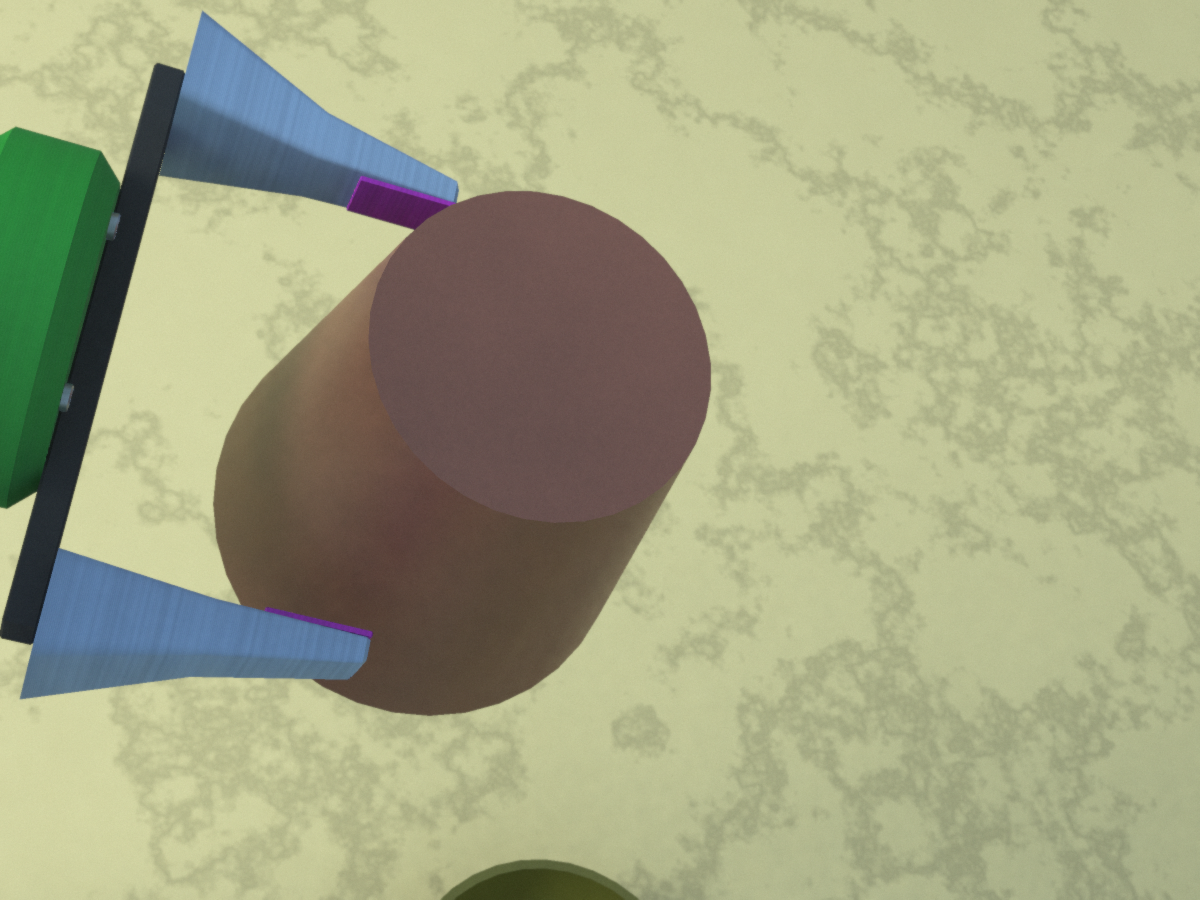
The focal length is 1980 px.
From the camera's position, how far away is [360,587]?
36.1 centimetres

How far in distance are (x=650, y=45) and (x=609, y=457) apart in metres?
0.569

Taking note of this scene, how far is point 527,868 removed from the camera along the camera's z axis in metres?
0.626

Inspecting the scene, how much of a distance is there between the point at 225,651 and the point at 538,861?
12.15 inches

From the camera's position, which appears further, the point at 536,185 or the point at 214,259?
the point at 536,185

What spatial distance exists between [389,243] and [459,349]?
0.455m

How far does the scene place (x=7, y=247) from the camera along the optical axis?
0.325m

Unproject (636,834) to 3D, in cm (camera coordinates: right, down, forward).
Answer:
(1.3, 13.2, 68.3)

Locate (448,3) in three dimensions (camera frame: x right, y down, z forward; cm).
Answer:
(-6.5, -19.2, 85.1)

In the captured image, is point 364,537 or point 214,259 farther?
point 214,259

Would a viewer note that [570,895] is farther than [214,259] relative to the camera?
No

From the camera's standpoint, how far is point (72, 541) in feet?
2.221

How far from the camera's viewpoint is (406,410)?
32.5 cm

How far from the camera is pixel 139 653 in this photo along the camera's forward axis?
1.087 ft

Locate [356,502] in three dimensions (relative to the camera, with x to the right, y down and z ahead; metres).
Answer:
(-0.042, 0.009, 0.344)

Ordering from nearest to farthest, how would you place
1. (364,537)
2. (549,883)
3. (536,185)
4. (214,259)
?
(364,537) < (549,883) < (214,259) < (536,185)

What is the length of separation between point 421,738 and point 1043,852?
234 mm

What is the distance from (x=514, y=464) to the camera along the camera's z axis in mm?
328

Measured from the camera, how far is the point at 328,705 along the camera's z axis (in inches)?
26.53

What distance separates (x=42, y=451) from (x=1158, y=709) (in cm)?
54.5

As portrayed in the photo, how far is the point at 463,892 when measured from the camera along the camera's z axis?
61.7cm

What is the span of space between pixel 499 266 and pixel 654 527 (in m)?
0.414

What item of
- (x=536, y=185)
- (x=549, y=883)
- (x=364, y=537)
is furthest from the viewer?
(x=536, y=185)
